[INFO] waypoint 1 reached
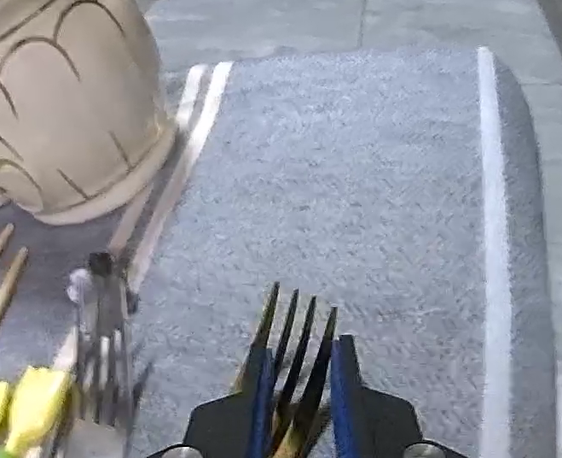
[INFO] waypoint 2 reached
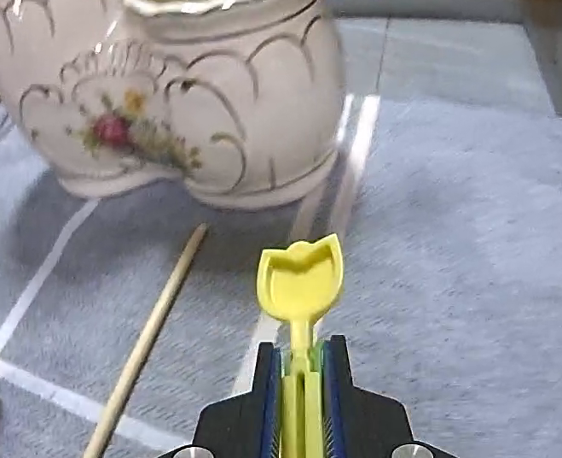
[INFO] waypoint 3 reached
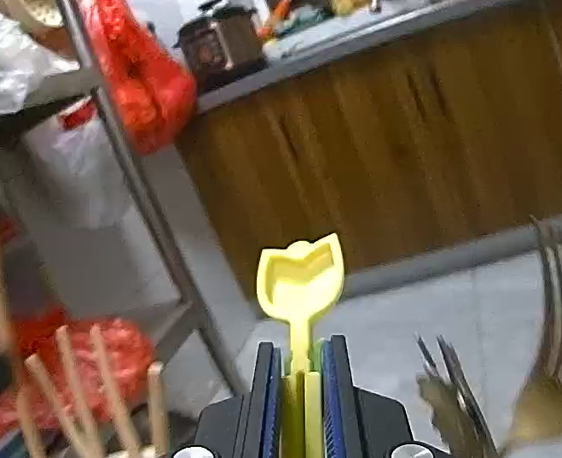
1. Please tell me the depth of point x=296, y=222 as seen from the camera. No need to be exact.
169 centimeters
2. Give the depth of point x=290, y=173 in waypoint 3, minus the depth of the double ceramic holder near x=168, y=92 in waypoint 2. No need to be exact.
144 centimeters
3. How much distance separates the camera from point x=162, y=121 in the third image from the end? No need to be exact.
21 centimeters
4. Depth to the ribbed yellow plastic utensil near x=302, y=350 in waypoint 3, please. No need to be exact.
13 centimeters
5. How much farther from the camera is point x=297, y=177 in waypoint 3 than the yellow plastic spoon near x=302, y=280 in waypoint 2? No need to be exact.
148 centimeters
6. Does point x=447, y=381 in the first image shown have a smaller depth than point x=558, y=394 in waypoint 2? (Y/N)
Y
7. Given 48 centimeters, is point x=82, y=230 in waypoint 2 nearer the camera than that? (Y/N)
Y
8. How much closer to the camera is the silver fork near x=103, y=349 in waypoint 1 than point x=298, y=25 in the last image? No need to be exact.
188 centimeters
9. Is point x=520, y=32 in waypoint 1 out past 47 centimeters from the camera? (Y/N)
Y
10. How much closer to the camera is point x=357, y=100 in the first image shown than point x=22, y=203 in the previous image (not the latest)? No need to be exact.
7 centimeters
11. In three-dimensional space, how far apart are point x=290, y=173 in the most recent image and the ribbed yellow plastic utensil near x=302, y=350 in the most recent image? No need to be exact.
151 centimeters
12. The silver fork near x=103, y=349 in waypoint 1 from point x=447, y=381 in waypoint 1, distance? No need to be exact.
11 centimeters
